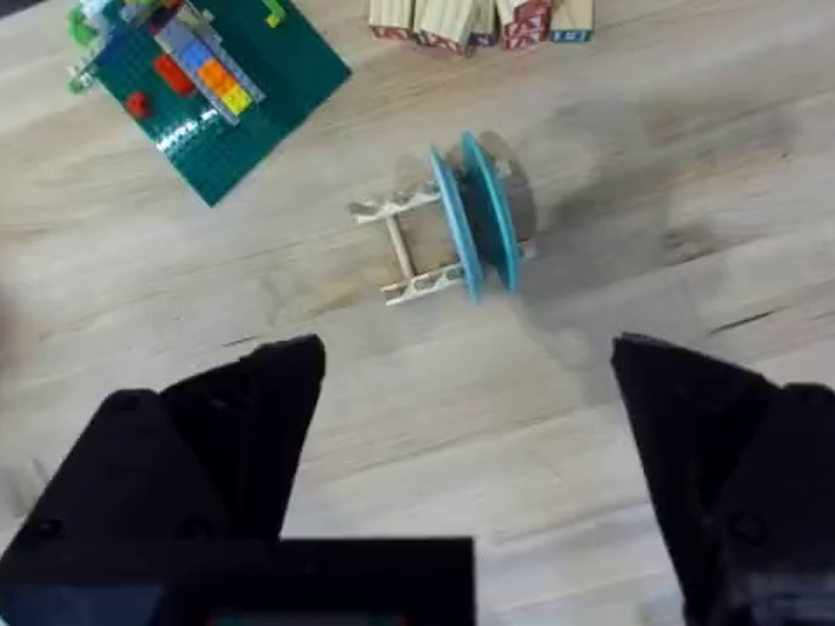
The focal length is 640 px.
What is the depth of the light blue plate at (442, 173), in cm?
42.1
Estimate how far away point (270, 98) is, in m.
0.508
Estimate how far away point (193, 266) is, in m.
0.530
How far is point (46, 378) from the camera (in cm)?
55.1
